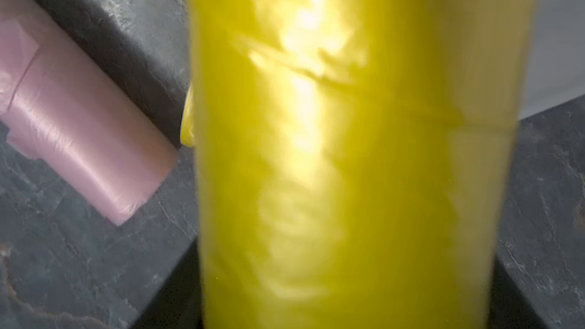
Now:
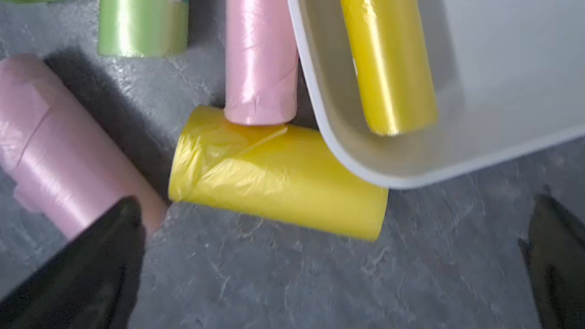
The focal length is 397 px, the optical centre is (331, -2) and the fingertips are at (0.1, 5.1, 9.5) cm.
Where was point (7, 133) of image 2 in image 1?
out of view
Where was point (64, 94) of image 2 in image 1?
[55, 32]
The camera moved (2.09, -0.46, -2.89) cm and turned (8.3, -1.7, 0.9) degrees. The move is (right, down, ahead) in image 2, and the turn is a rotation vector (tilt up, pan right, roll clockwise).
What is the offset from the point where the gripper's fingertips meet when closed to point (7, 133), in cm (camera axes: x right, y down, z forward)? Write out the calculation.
Same point in image 1: out of view, so can't triangulate
Estimated depth ≈ 21.7 cm
Right of the camera ≈ -17.8 cm
Down from the camera ≈ 6.9 cm
From the fingertips = (right, down, depth) − fingertips = (-17.8, 6.9, 21.7) − (0.1, 5.1, 9.5) = (-17.9, 1.8, 12.2) cm
Is that point where the fingertips would close? no
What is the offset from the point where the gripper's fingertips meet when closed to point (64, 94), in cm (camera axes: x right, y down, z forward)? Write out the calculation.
Same point in image 1: (55, 32)
Lens distortion: small
Corrected for the turn = (55, 32) rotated by (-8.3, 1.7, -0.9) degrees = (67, 94)
Disparity in x = 67 − 64 = 3 px, too small to triangulate
Estimated depth ≈ 24.1 cm
Right of the camera ≈ -16.3 cm
Down from the camera ≈ 5.5 cm
From the fingertips = (right, down, depth) − fingertips = (-16.3, 5.5, 24.1) − (0.1, 5.1, 9.5) = (-16.4, 0.4, 14.6) cm
Is that point where the fingertips would close? no
